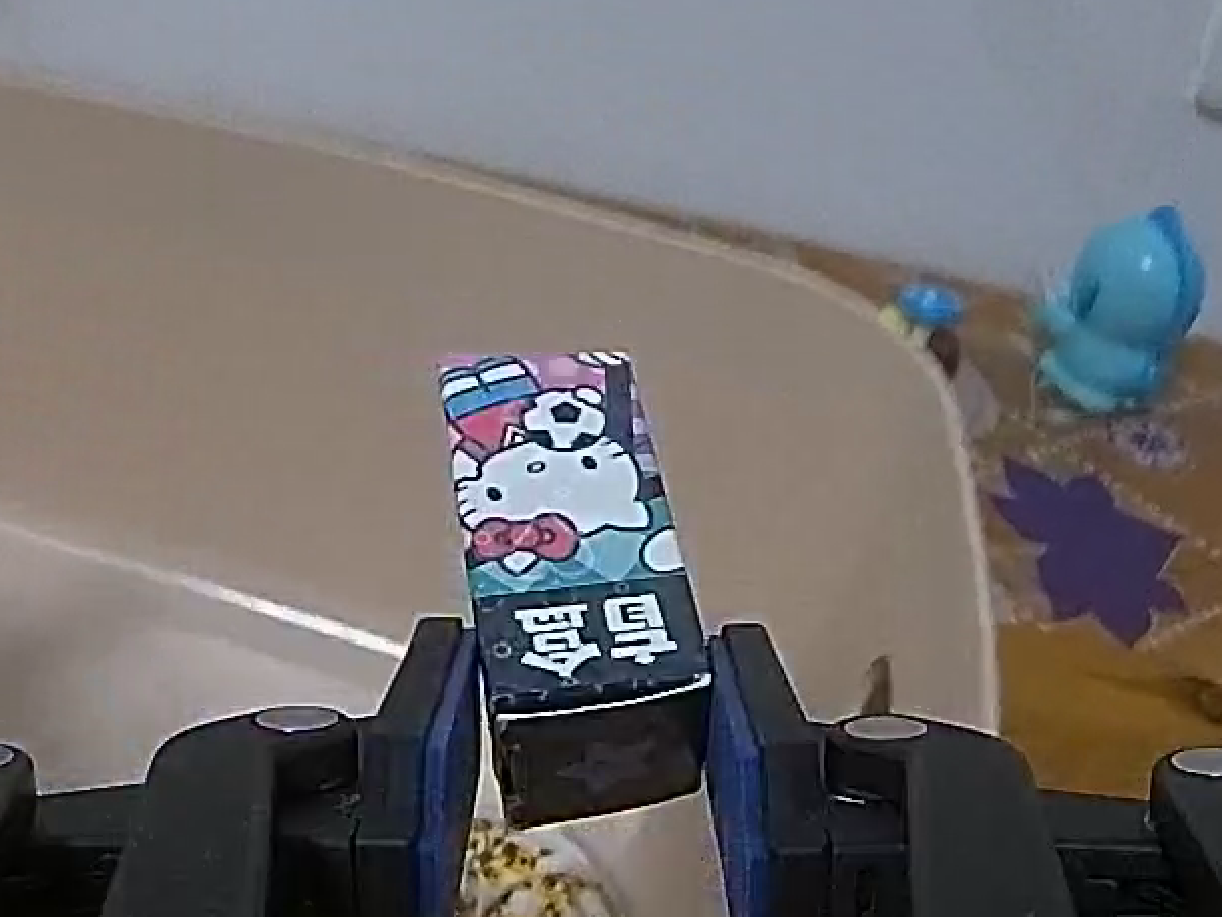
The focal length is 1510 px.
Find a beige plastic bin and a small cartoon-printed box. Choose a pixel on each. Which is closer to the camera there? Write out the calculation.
Beige plastic bin: pixel (141, 350), depth: about 31.8 cm
Small cartoon-printed box: pixel (587, 624), depth: about 13.7 cm
Depths: 13.7 < 31.8
Closer to the camera: small cartoon-printed box
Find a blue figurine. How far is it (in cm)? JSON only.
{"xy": [1134, 288], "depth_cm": 46.5}
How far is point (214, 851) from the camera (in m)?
0.080
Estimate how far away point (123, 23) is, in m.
0.559
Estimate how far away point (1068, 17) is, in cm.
50.8
